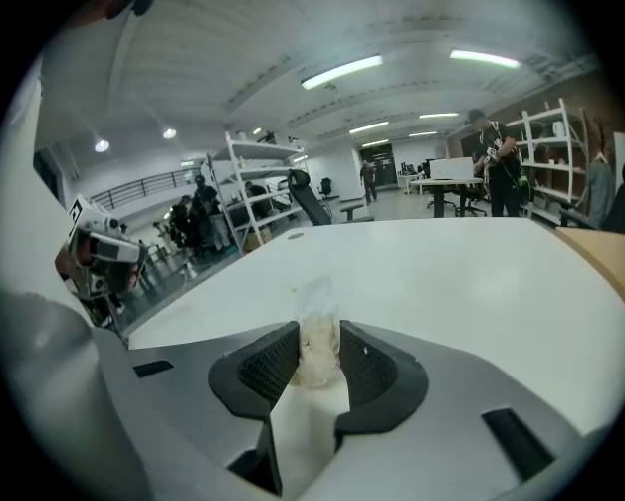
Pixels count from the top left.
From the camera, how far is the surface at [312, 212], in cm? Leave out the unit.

111.4

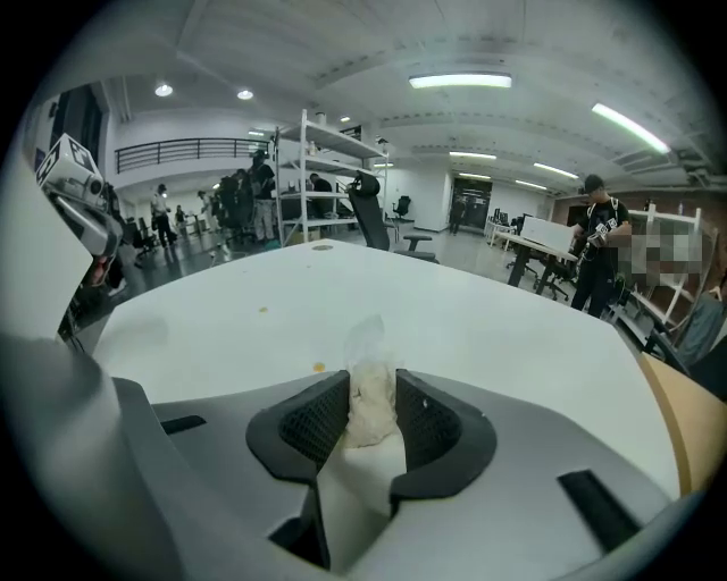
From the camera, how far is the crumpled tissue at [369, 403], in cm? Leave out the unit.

10.0

